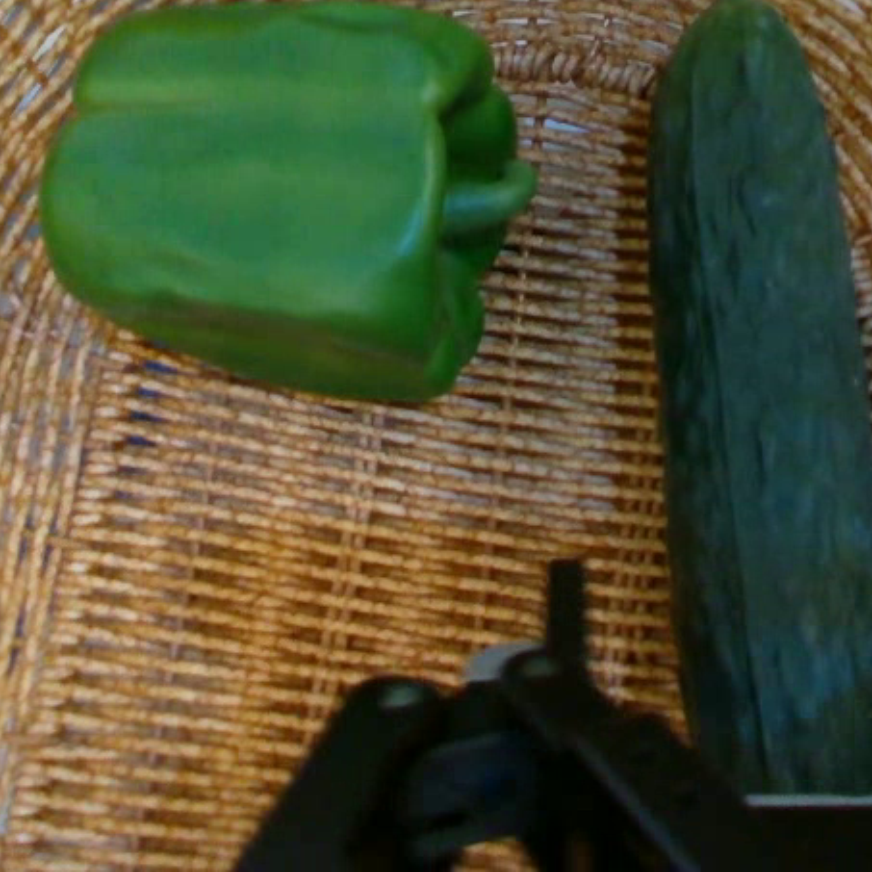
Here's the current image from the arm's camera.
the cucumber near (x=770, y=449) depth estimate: 199 millimeters
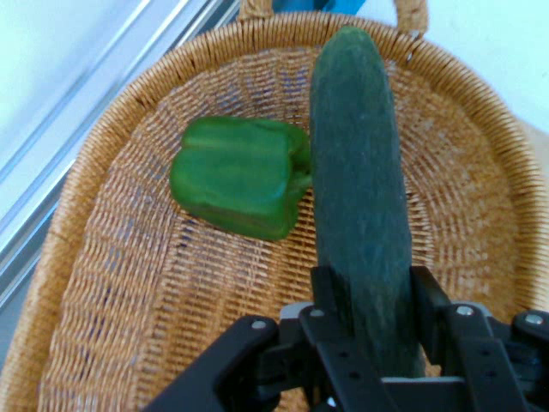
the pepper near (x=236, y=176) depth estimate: 297 millimeters
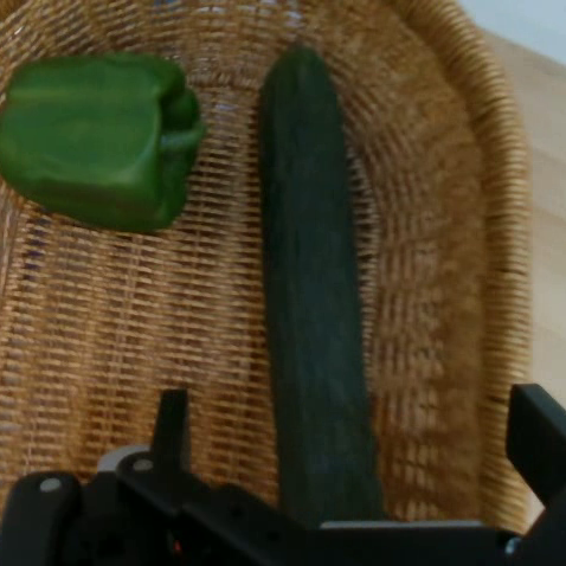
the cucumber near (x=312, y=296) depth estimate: 271 millimeters
